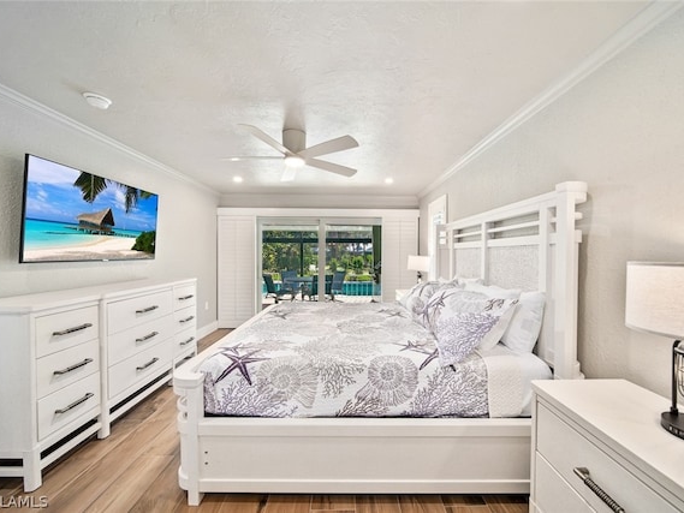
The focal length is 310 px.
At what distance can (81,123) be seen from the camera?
2535 mm

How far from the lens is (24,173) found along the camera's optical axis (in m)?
2.04

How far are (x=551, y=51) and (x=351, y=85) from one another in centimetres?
106

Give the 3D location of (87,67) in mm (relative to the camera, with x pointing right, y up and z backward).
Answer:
(-1439, 1067, -1766)

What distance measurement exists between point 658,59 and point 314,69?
62.3 inches

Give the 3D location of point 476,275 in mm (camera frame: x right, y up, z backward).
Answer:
(1320, -189, -2977)

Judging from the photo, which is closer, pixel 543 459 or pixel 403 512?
pixel 543 459

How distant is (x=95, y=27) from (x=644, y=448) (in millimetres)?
2680

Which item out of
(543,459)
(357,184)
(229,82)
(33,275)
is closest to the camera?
(543,459)

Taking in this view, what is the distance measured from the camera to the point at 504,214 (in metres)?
2.35

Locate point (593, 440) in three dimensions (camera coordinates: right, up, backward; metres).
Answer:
(0.88, -0.64, -1.05)

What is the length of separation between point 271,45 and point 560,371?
2.28 metres

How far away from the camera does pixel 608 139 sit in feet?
5.03

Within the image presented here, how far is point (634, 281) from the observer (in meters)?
1.02

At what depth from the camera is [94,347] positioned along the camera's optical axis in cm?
216

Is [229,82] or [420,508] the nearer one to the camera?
[420,508]

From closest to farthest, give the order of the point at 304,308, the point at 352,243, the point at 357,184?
1. the point at 304,308
2. the point at 357,184
3. the point at 352,243

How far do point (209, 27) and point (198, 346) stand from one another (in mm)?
3989

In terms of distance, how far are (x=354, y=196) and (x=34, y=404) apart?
4648 millimetres

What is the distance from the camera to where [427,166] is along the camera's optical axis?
3.66m

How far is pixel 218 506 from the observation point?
1.62 metres

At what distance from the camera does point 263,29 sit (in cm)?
143
